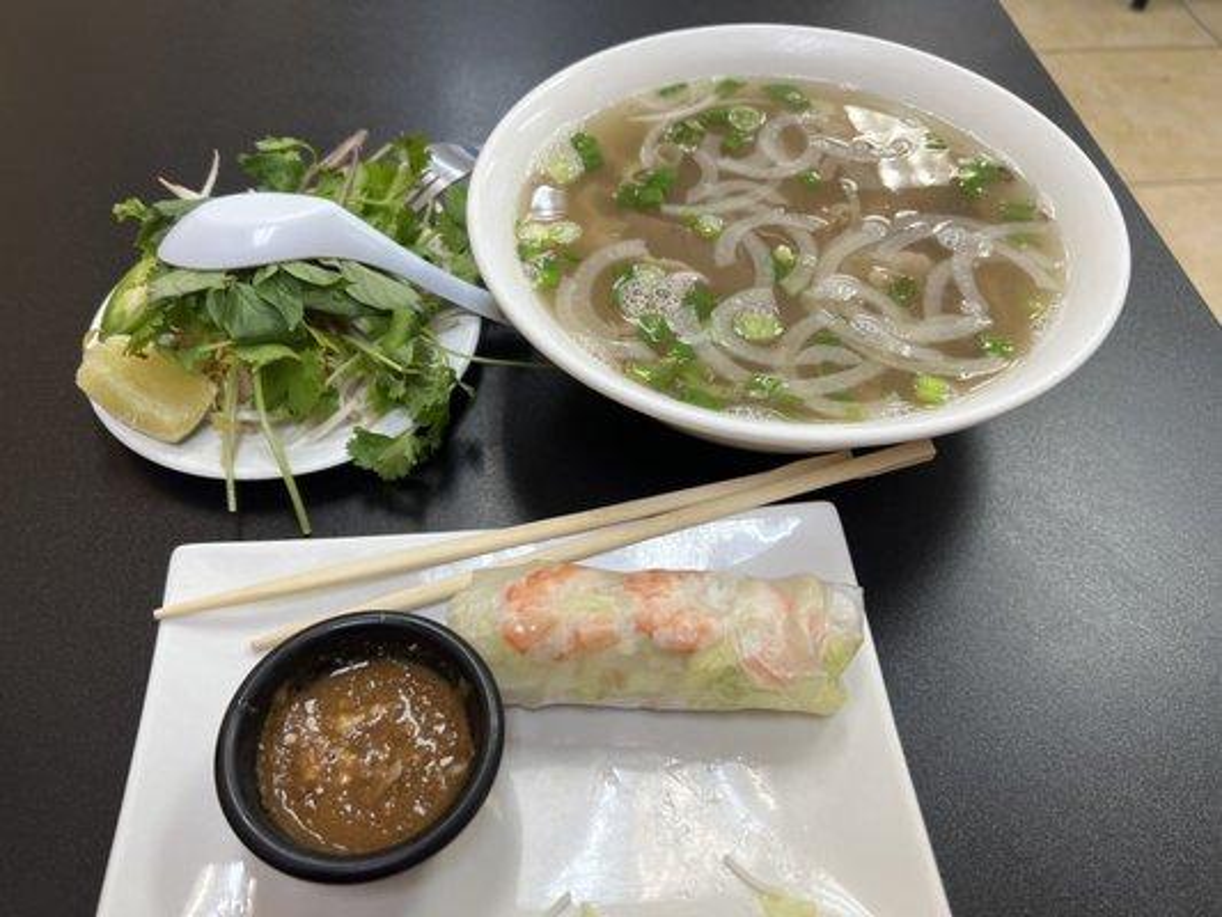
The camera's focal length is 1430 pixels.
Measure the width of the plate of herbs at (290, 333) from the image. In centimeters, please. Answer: Approximately 13.0 cm.
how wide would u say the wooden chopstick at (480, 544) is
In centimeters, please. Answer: 0.6 cm, roughly.
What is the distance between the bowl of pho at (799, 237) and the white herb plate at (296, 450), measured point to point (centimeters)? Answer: Estimated: 18.7 cm.
